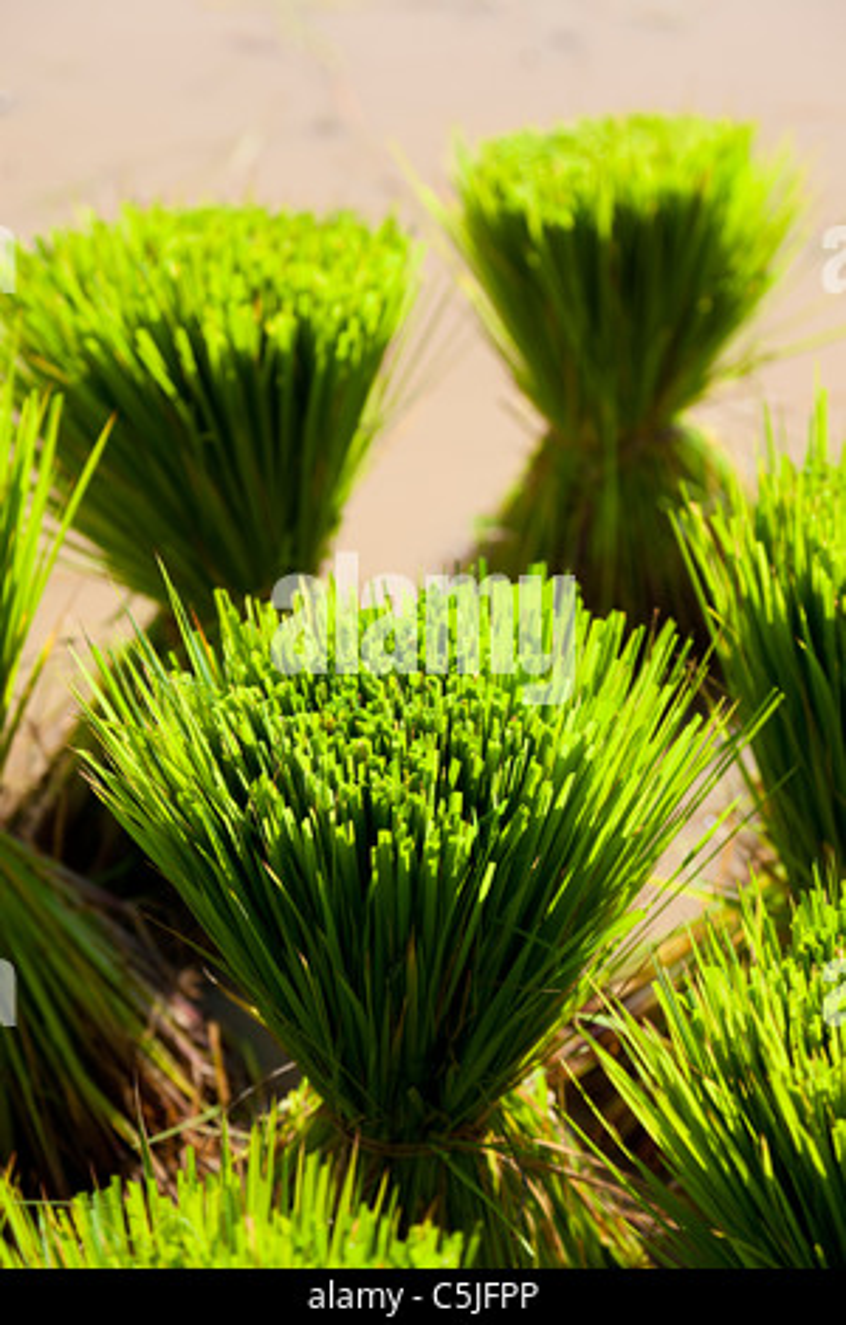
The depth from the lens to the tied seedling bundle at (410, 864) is 1.13 m.
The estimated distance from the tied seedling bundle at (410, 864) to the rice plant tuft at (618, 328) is 0.67 m.
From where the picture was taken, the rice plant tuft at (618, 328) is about 1.72 m away.
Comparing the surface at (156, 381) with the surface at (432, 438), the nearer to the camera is the surface at (156, 381).
